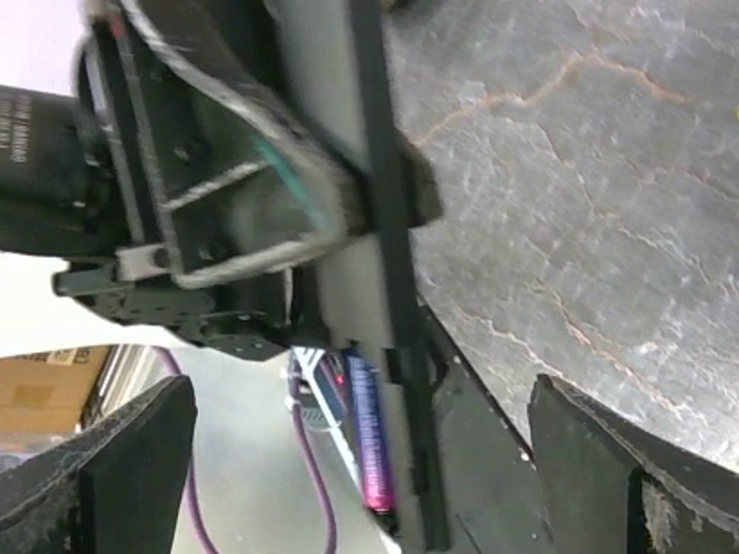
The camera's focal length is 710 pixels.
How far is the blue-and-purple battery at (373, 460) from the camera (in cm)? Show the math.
Actual span ~ 4.7 cm
Opposite edges: (358, 354), (383, 528)
Span in pixels = sqrt((383 - 358)**2 + (528 - 354)**2) = 176 px
Distance from the camera = focal length * actual span / span in pixels = 710 * 4.7 / 176 = 19.0 cm
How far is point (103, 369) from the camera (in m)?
0.94
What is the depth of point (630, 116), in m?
0.35
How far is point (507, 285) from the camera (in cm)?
40.3
